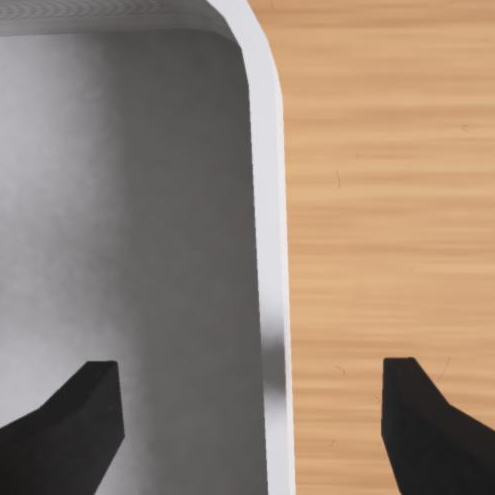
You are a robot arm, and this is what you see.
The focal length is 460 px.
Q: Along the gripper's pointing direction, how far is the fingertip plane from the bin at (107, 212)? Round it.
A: The forward distance from the fingertips along the tool axis to the bin is 8 cm.
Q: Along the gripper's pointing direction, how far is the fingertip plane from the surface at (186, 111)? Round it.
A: The forward distance from the fingertips along the tool axis to the surface at (186, 111) is 8 cm.
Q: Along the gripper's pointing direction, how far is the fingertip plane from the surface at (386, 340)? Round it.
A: The forward distance from the fingertips along the tool axis to the surface at (386, 340) is 8 cm.
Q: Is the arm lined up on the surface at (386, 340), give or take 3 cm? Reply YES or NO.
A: NO.
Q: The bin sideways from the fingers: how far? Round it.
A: I need to move sideways to line up with the bin, and the move is 7 cm to the left.
